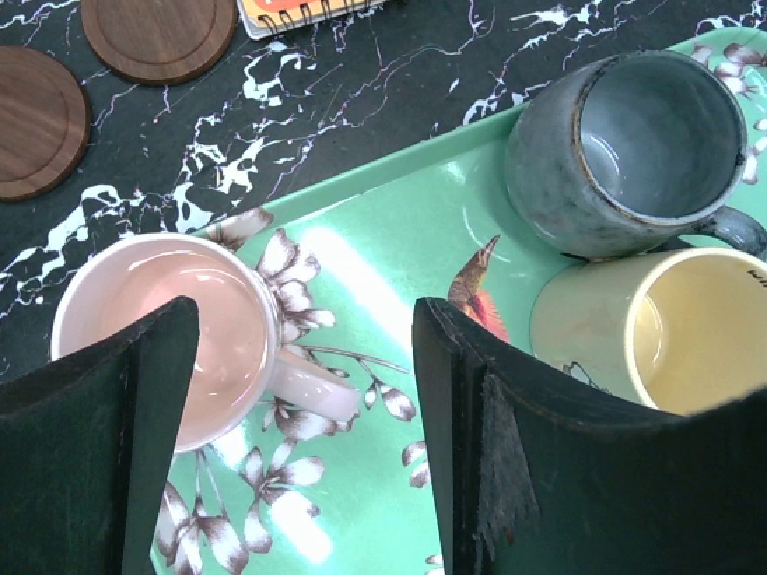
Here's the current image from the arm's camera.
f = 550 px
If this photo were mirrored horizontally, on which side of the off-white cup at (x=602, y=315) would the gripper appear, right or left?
Right

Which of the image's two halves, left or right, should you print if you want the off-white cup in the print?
Right

